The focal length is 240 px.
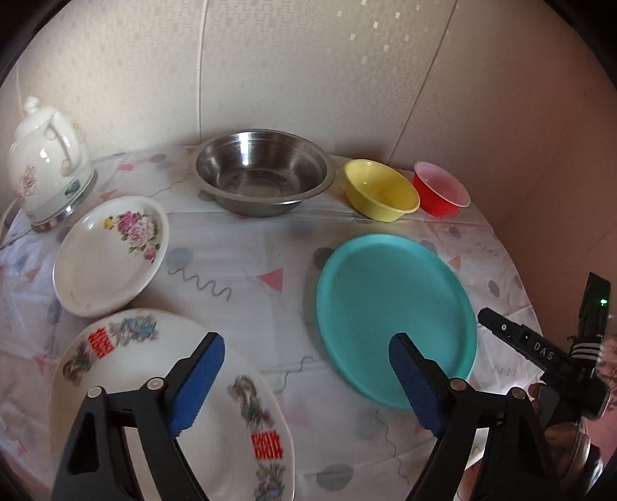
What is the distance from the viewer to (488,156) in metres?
0.463

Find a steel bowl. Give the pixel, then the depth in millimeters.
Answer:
(264, 172), 314 millimeters

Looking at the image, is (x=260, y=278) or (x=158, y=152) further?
(x=158, y=152)

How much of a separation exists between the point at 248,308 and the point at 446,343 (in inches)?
8.36

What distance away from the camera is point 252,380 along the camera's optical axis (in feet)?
0.451

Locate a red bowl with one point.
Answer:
(442, 189)

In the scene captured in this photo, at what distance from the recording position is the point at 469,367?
0.662ft

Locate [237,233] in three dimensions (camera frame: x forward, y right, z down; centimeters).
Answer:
(24.6, -7.5, -3.8)

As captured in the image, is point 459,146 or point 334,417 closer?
point 334,417

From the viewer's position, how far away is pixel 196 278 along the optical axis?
20.6 centimetres

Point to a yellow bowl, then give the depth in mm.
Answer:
[380, 191], 341 mm

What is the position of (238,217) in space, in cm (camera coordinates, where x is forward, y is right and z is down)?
(25.9, -7.8, -5.8)

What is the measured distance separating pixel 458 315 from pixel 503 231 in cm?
88.0

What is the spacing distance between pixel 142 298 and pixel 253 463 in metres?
0.169

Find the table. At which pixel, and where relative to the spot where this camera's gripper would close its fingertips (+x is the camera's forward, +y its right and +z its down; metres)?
(239, 247), offset (0.106, -0.069, -0.057)

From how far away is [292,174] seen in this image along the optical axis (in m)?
0.311

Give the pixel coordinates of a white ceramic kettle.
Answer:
(48, 162)

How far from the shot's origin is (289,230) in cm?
26.3

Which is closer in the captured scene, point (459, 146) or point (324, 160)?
point (324, 160)

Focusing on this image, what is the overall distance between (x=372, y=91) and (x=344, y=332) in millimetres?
398

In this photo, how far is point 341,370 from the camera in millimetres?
180

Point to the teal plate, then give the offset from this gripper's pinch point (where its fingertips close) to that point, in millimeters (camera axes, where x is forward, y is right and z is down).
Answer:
(395, 326), offset (91, 89, 23)

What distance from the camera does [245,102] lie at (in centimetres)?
30.5
